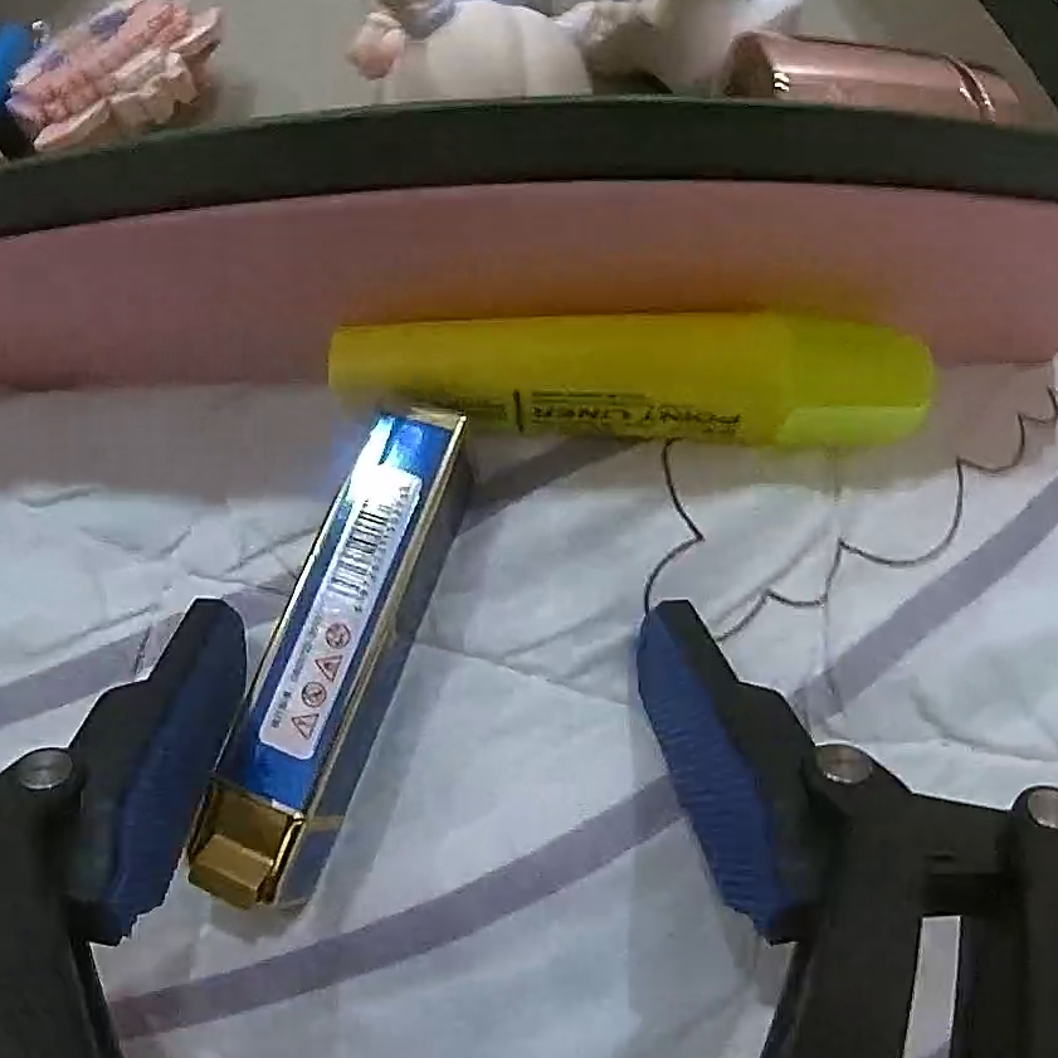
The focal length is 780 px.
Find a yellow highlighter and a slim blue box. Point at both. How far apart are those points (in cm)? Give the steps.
Yellow highlighter: pixel (755, 380), depth ≈ 11.6 cm
Slim blue box: pixel (295, 760), depth ≈ 9.6 cm
Difference in the image plane ≈ 8.7 cm
Depth difference = 11.6 - 9.6 = 2.0 cm
Straight-line distance = √(difference in the image plane² + depth difference²) = √(8.7² + 2.0²) = 8.9 cm
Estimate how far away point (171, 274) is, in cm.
11.9
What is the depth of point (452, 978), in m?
0.09
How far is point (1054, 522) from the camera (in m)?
0.11
